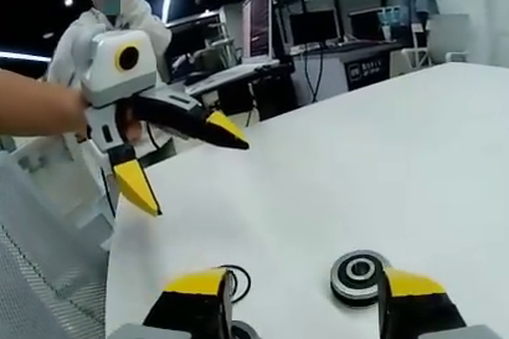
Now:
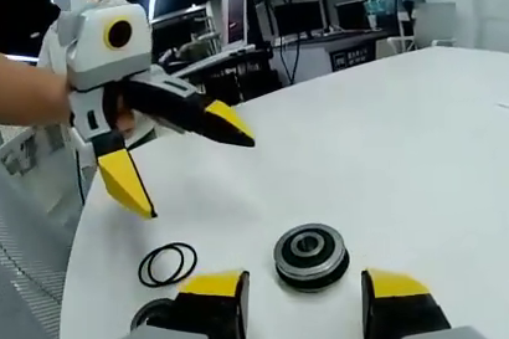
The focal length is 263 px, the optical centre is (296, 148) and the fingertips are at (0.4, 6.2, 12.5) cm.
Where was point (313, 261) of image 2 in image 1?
[365, 284]
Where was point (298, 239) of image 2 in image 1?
[350, 264]
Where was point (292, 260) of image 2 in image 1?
[346, 283]
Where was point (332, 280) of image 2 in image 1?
[374, 298]
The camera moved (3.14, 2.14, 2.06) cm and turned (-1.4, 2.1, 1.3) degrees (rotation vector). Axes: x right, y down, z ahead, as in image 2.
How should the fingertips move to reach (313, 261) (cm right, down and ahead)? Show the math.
Same point in image 1: (365, 284)
Lens distortion: too large to triangulate
Depth by eye ≈ 13.4 cm
Right of the camera ≈ 0.9 cm
Down from the camera ≈ 6.1 cm
From the fingertips = (right, down, depth) − fingertips = (0.9, 6.1, 13.4) − (0.4, 6.2, 12.5) = (0.5, -0.1, 0.9) cm
Between the fingers? maybe
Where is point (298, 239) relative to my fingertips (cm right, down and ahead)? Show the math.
Same point in image 1: (350, 264)
Lens distortion: too large to triangulate
Depth by eye ≈ 14.9 cm
Right of the camera = (x − centre x) × depth ÷ focal length = (298 − 296) × 14.9 ÷ 263 = 0.1 cm
Down from the camera = (y − centre y) × depth ÷ focal length = (239 − 148) × 14.9 ÷ 263 = 5.2 cm
From the fingertips = (right, down, depth) − fingertips = (0.1, 5.2, 14.9) − (0.4, 6.2, 12.5) = (-0.3, -1.0, 2.4) cm
Between the fingers? no
